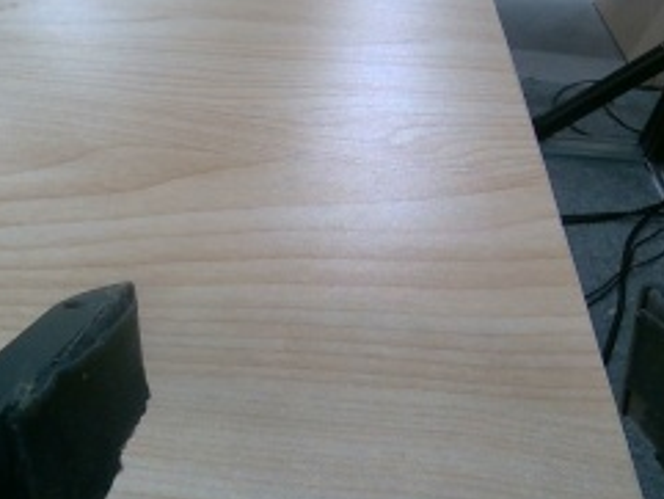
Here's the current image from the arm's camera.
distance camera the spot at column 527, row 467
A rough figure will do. 0.12 m
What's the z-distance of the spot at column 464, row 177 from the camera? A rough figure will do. 0.20 m
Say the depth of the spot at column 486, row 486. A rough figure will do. 0.12 m
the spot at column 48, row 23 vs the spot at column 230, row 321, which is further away The spot at column 48, row 23
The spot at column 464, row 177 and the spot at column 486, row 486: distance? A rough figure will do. 0.10 m
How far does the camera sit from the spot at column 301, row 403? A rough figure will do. 0.13 m
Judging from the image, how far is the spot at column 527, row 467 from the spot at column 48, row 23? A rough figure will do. 0.25 m
